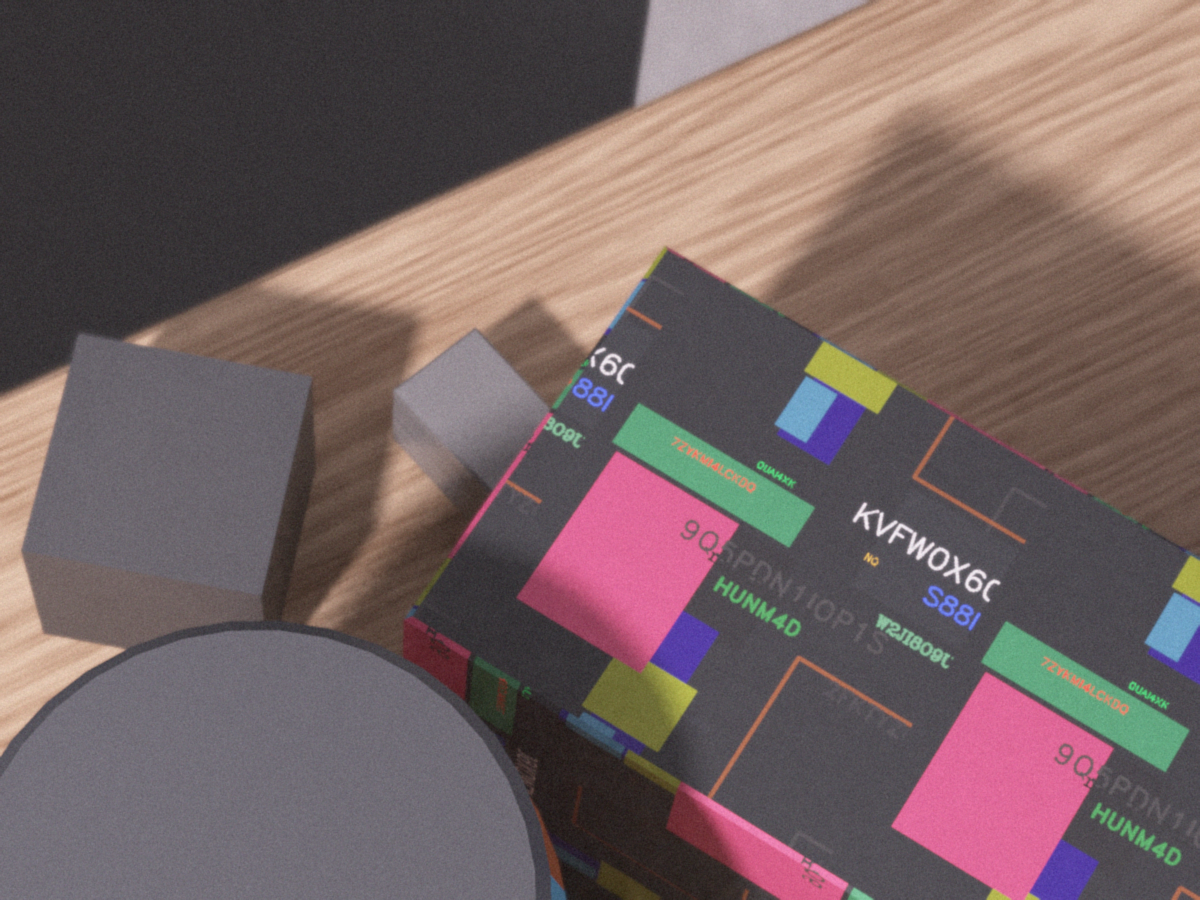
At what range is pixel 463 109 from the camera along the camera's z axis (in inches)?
44.55

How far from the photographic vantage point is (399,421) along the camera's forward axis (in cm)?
53.4

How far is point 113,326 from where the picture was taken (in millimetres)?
1139

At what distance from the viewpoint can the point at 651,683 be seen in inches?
17.45

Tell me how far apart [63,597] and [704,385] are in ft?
0.371

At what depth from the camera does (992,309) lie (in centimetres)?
56.0

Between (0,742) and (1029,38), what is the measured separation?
0.709 ft

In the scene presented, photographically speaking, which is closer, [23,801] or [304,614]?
[23,801]

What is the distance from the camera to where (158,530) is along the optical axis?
49.6 cm

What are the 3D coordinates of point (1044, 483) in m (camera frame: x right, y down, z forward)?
(0.062, 0.005, 0.458)

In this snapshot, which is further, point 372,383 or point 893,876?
point 372,383

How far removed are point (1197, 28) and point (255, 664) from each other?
25.4cm

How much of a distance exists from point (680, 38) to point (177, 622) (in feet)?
2.842

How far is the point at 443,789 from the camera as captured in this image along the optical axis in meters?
0.399

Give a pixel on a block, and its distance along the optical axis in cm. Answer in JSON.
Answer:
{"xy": [168, 494], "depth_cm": 49.8}

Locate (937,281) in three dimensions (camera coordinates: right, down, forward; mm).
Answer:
(57, -29, 562)

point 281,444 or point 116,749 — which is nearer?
point 116,749

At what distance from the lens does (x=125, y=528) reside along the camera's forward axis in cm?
49.6
